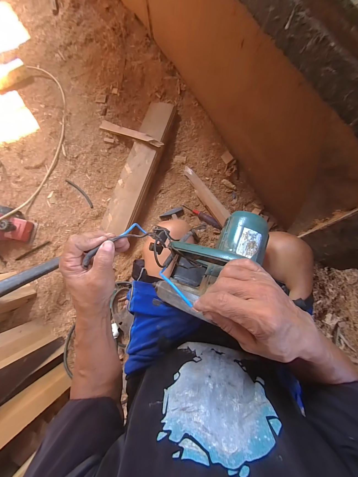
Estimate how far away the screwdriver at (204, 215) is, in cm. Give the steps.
Edge pixels: (182, 205), (222, 227)
True size parallel to the image plane ≈ 17.6 cm
Apparent size = √((222 − 182)² + (227 − 205)²) = 46 px
Focal length ≈ 200 px
Distance = focal length × true size ÷ apparent size = 200 × 17.6 ÷ 46 = 76.5 cm
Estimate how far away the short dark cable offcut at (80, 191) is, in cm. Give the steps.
Edge pixels: (66, 179), (93, 207)
True size parallel to the image plane ≈ 15.3 cm
Apparent size = √((93 − 66)² + (207 − 179)²) = 39 px
Distance = focal length × true size ÷ apparent size = 200 × 15.3 ÷ 39 = 78.5 cm
